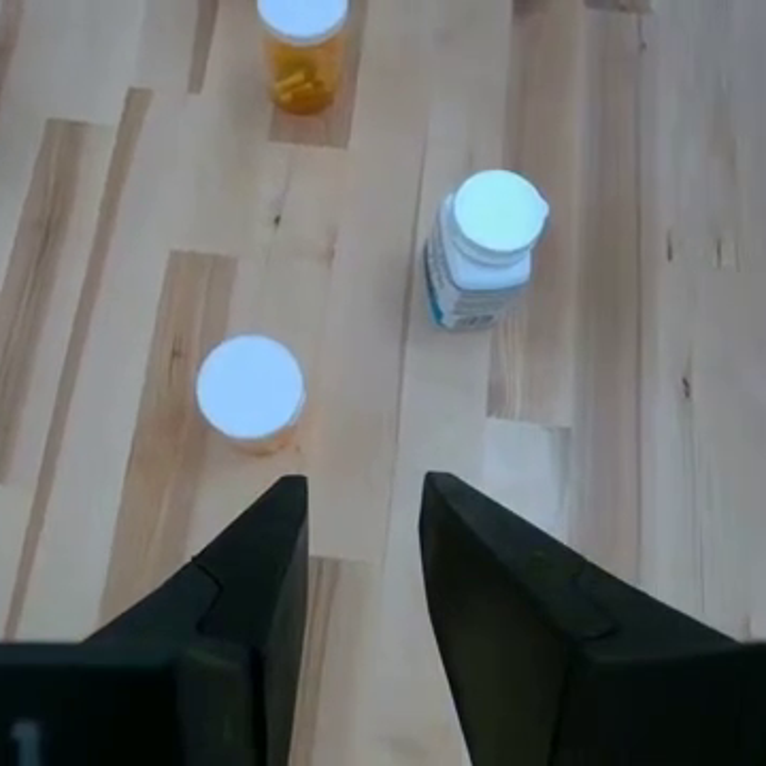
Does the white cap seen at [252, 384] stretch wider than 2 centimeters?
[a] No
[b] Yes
[b] Yes
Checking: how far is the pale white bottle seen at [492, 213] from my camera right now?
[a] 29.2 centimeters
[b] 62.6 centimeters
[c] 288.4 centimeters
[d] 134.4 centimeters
[a] 29.2 centimeters
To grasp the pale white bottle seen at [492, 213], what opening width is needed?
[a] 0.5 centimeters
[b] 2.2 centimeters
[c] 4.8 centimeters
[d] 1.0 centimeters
[c] 4.8 centimeters
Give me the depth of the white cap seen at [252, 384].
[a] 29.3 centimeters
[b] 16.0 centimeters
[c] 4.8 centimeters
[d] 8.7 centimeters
[a] 29.3 centimeters
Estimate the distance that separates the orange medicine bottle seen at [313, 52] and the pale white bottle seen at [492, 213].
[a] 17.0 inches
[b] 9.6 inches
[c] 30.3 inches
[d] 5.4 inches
[d] 5.4 inches
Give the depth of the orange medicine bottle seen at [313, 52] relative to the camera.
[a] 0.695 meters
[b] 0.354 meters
[b] 0.354 meters
